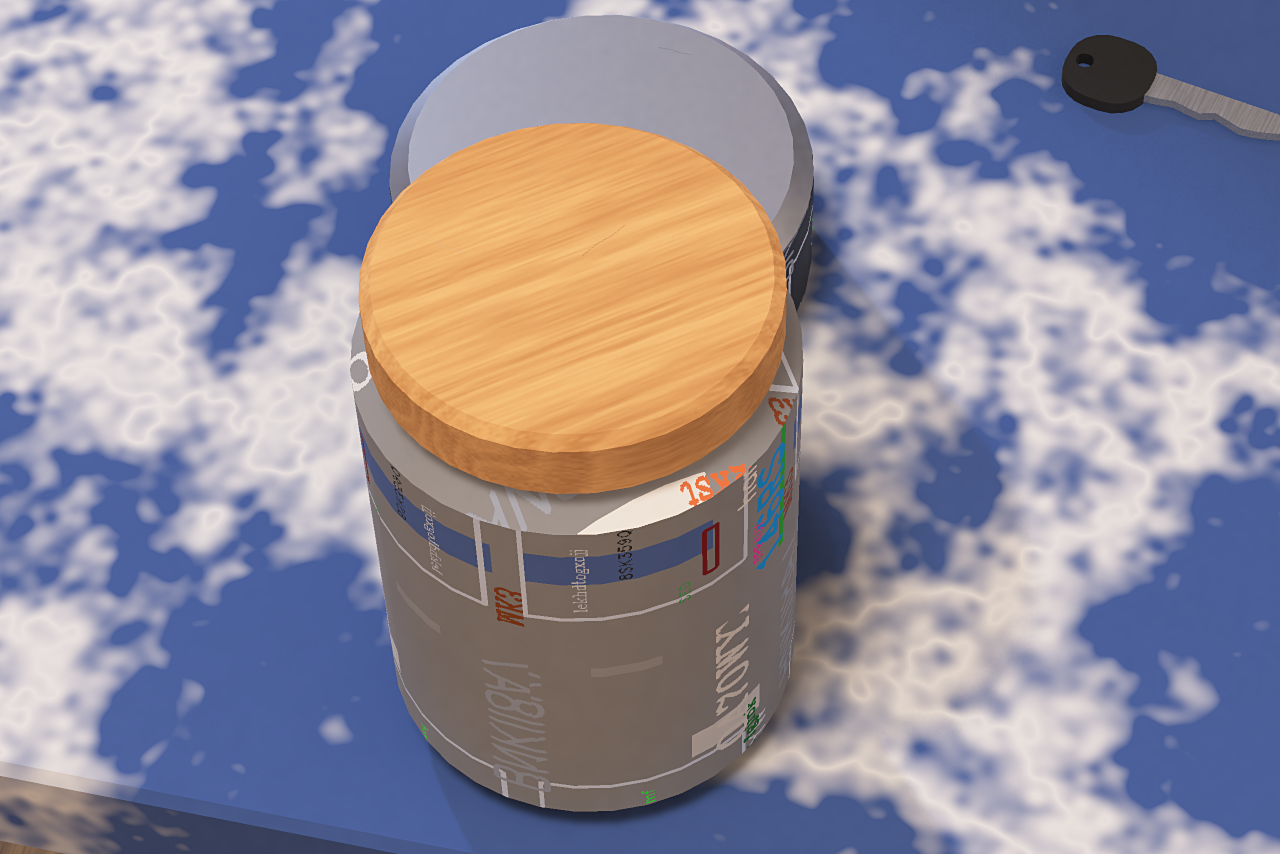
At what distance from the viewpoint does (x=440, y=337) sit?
1.648 ft

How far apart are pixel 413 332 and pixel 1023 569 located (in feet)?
0.521

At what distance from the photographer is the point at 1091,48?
27.10 inches

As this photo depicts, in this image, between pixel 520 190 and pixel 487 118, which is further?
pixel 487 118

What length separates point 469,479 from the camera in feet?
1.657

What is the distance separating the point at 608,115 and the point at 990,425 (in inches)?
3.88

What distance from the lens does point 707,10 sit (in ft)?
2.304

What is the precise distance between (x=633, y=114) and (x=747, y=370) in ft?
0.488

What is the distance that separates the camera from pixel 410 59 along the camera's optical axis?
27.36 inches

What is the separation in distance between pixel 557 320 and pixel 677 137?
0.446 feet

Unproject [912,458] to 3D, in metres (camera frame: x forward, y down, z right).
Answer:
(0.626, 0.006, 0.054)

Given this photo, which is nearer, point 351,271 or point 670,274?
point 670,274

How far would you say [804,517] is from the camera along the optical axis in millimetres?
618

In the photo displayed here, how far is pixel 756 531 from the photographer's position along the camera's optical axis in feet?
1.730

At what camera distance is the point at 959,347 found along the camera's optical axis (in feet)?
2.109

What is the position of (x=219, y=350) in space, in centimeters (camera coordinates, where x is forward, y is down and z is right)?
(64.6, -1.6, -8.6)

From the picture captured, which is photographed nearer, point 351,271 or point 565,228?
point 565,228
